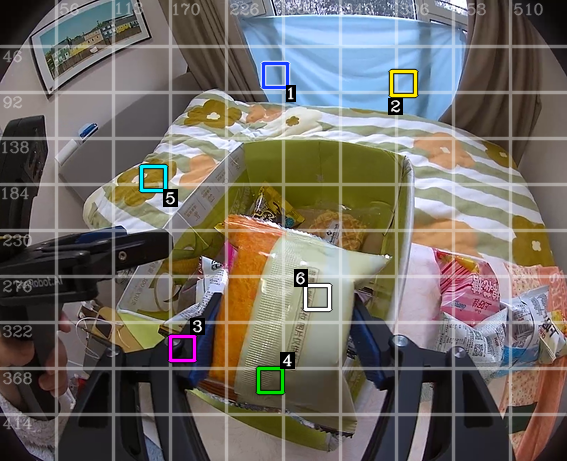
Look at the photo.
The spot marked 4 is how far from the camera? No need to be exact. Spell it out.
eight centimetres

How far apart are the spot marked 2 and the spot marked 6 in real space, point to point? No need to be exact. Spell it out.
one hundred thirty-eight centimetres

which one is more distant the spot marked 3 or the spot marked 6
the spot marked 6

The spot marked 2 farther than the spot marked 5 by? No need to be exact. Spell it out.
eleven centimetres

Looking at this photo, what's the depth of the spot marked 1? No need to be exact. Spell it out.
one hundred eight centimetres

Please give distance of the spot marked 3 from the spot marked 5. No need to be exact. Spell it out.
eighty-eight centimetres

